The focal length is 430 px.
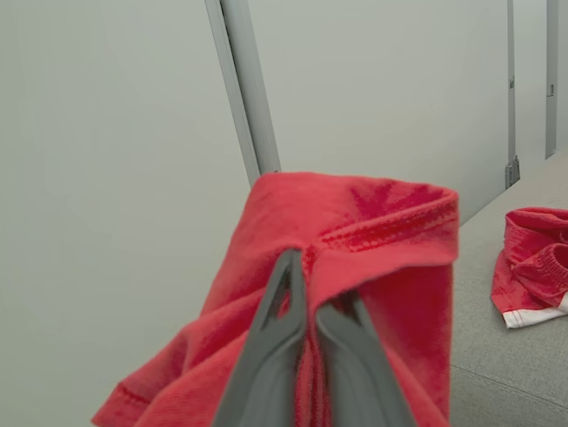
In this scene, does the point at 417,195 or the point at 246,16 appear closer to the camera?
the point at 417,195

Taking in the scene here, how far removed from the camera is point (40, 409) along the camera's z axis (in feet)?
1.686

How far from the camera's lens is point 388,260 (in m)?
0.100

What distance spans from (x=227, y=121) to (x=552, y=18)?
121.7cm

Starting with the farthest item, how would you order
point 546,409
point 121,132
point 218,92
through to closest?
point 218,92
point 121,132
point 546,409

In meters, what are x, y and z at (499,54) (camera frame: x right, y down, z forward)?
(0.690, -0.512, 1.324)

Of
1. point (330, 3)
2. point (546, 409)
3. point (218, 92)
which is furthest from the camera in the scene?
point (330, 3)

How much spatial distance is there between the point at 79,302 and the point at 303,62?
51.9 cm

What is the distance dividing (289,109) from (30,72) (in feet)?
1.273

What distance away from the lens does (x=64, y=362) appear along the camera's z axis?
0.530 metres

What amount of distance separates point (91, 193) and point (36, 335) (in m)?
0.176

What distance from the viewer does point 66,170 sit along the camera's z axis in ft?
1.691

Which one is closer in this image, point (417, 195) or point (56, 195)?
point (417, 195)

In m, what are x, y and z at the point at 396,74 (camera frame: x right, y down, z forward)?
(0.251, -0.312, 0.949)

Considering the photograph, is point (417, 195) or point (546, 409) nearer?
point (417, 195)

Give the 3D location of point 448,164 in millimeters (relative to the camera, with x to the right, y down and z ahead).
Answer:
(461, -139, 1170)

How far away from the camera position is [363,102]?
881mm

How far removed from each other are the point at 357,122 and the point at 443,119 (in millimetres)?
373

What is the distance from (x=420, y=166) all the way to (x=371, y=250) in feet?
3.376

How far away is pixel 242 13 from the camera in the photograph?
26.09 inches

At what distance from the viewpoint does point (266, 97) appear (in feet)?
2.332

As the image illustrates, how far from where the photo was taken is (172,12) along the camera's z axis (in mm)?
587

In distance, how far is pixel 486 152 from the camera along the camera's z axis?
1339 mm
